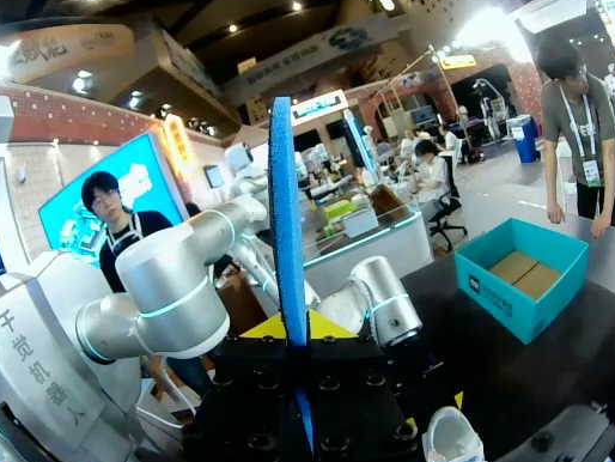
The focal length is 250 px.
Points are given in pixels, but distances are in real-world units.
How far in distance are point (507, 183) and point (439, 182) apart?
6.010ft

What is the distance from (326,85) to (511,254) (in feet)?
22.448

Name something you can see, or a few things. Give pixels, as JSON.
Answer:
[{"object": "insole", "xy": [284, 212]}, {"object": "shoe", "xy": [452, 439]}, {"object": "shoebox", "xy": [521, 277]}]

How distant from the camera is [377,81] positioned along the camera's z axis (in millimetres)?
5791

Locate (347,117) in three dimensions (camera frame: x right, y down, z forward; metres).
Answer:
(0.474, -1.307, 2.695)

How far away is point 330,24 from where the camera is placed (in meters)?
5.217

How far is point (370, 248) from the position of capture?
4.706 ft

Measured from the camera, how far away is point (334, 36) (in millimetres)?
5027

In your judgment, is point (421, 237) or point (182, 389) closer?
point (421, 237)

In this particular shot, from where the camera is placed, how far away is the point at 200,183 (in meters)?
5.148

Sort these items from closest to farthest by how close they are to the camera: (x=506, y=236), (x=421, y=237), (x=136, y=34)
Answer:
1. (x=506, y=236)
2. (x=421, y=237)
3. (x=136, y=34)

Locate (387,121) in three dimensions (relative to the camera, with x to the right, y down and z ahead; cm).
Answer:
(213.9, -288.4, 601.8)

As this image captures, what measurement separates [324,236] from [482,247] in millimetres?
1111

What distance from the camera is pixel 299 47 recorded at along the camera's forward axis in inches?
208.34

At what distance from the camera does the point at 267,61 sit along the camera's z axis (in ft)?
18.157

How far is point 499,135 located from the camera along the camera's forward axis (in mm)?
4846

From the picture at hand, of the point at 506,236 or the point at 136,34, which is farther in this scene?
the point at 136,34

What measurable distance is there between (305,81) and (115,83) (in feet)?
15.463
